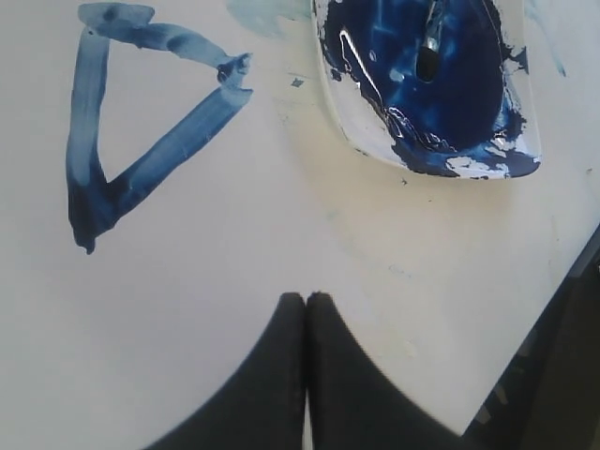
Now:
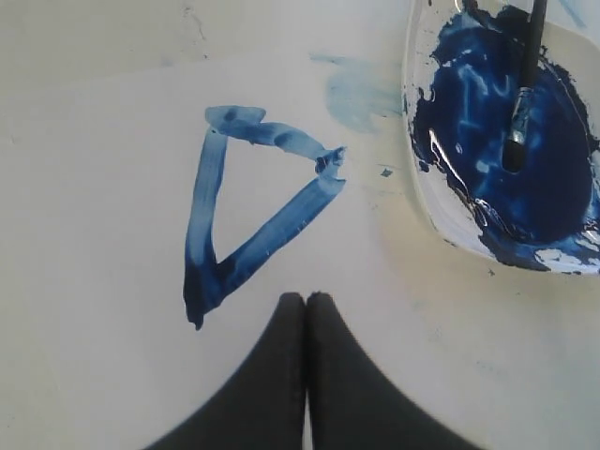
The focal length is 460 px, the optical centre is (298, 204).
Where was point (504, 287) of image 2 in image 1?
[417, 195]
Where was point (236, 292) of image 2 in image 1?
[133, 213]
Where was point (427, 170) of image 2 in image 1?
[339, 79]
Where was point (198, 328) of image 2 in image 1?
[89, 252]
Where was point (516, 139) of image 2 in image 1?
[430, 46]
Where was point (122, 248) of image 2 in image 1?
out of view
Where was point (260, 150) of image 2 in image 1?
[149, 55]
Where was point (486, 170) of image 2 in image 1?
[399, 78]
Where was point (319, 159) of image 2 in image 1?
[221, 67]
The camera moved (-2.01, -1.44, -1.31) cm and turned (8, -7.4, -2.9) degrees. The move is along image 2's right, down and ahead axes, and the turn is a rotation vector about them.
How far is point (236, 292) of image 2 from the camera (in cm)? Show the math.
In image 1: (133, 213)
Lens distortion: small
Without the rotation = (133, 213) rotated by (-8, 7.4, 2.9) degrees = (194, 270)
Disparity in x = 194 - 236 = -42 px
Pixels from centre = 194 - 298 = -104 px
Depth = (focal length * move right - pixels from centre * move ahead) / disparity = (460 * (-2.01) - (-104) * (-1.31)) / (-42) = (-924.6 - 136.24) / (-42) = -1060.84 / (-42) = 25.3 cm
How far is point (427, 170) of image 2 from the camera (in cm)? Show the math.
In image 1: (339, 79)
Lens distortion: small
Without the rotation = (339, 79) rotated by (-8, 7.4, 2.9) degrees = (403, 148)
Disparity in x = 403 - 427 = -24 px
Pixels from centre = 403 - 298 = 105 px
Depth = (focal length * move right - pixels from centre * move ahead) / disparity = (460 * (-2.01) - 105 * (-1.31)) / (-24) = (-924.6 - (-137.55)) / (-24) = -787.05 / (-24) = 32.8 cm
